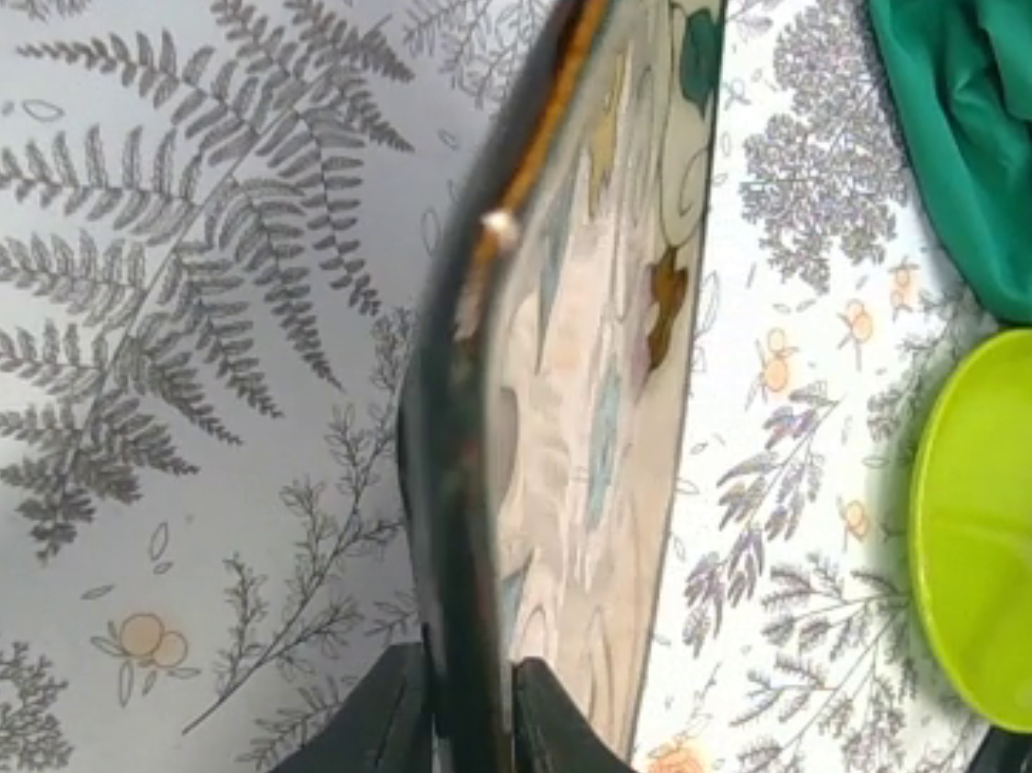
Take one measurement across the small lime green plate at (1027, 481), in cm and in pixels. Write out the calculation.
Actual span ≈ 15.0 cm
Edge pixels: (1026, 331), (1026, 731)
Span in the image = 731 − 331 = 400 px
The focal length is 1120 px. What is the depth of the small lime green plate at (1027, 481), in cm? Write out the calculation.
Distance from the camera = focal length × actual span / span in the image = 1120 × 15.0 / 400 = 42.0 cm
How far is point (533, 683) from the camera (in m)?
0.128
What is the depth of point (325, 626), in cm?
28.1
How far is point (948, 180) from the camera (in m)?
0.395
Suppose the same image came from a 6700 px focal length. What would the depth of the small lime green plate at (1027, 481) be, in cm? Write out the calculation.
Distance from the camera = focal length × actual span / span in the image = 6700 × 15.0 / 400 = 251.2 cm
